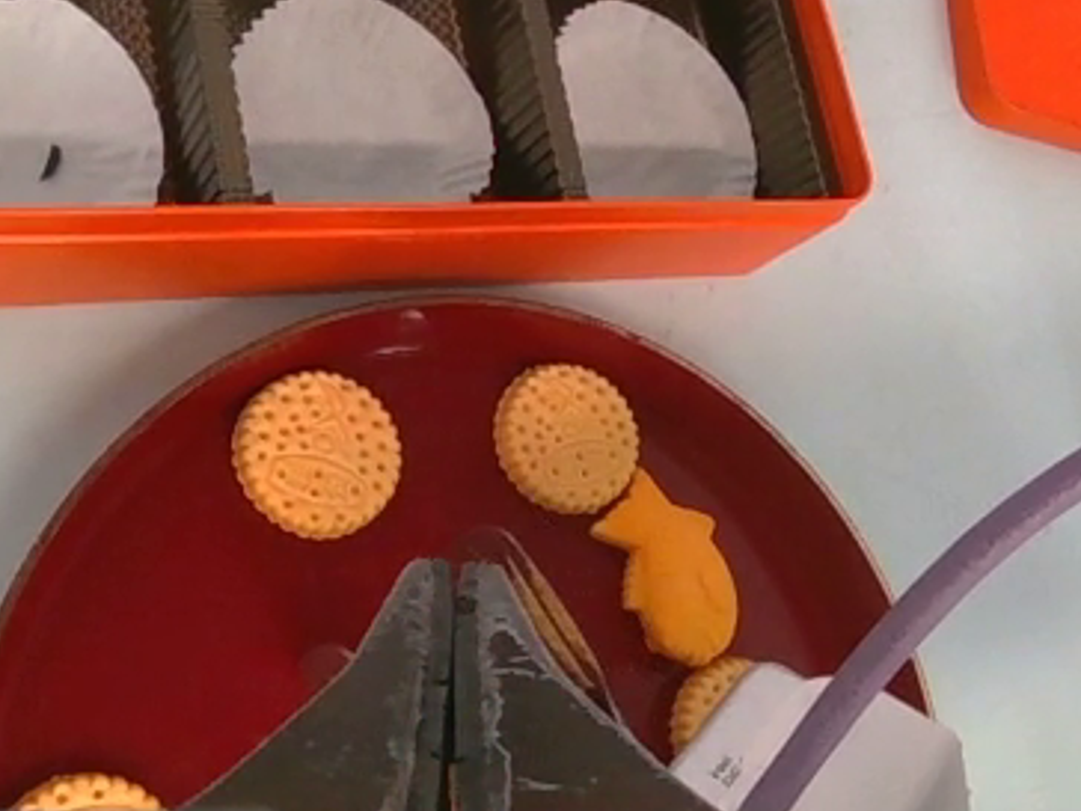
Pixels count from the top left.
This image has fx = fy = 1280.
Q: If a pan meant to centre the plate at pixel (179, 613) went the wrong way, which edge of the view would the plate at pixel (179, 613) drift toward, right or left?
A: left
Q: Suppose the robot is aiming for the bright orange fish-shaped cookie at pixel (678, 583) but is positioned above the round cookie at pixel (319, 447) by mistake. To fix this, should it move left or right?
A: right
Q: Because of the plate at pixel (179, 613), which side of the frame is the risky lane, right or left?
A: left
Q: Suppose the bright orange fish-shaped cookie at pixel (678, 583) stays put and the round cookie at pixel (319, 447) gets nudged away from it. Seen from the camera, does the round cookie at pixel (319, 447) slide left or right?
A: left
Q: If you spun the picture half a turn, which of the bright orange fish-shaped cookie at pixel (678, 583) or the round cookie at pixel (319, 447) would sit lower in the frame?
A: the round cookie
